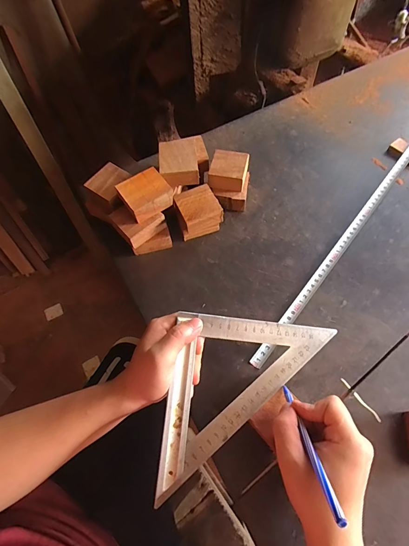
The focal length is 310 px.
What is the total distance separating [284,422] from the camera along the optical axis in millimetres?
294

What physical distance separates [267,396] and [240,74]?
0.766 metres

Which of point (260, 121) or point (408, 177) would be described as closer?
point (408, 177)

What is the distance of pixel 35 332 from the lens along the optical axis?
1339 millimetres

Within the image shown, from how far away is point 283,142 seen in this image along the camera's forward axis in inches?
22.60

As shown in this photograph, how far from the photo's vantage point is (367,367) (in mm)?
385

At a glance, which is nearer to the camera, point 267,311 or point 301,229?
point 267,311

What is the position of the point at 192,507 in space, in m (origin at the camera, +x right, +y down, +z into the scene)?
(-0.021, 0.413, 0.549)

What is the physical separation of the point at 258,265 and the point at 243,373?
0.155m

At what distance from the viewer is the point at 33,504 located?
15.41 inches

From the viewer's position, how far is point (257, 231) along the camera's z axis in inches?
19.07

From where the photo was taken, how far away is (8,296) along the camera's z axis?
1.408 m

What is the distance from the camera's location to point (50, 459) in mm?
340

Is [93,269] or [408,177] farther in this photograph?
[93,269]

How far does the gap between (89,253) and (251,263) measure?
1.160m

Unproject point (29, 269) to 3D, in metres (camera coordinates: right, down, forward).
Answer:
(-0.800, -0.018, 1.422)

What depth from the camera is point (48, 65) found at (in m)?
1.066

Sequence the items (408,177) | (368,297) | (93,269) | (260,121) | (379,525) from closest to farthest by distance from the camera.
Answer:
(379,525), (368,297), (408,177), (260,121), (93,269)

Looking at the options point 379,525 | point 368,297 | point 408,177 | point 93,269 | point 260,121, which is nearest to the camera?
point 379,525

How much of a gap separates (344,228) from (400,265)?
9.3 cm

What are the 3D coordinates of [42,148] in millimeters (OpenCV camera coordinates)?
(-521, -400, 1002)

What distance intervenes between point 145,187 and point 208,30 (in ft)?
1.617

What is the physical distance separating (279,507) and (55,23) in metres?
1.364
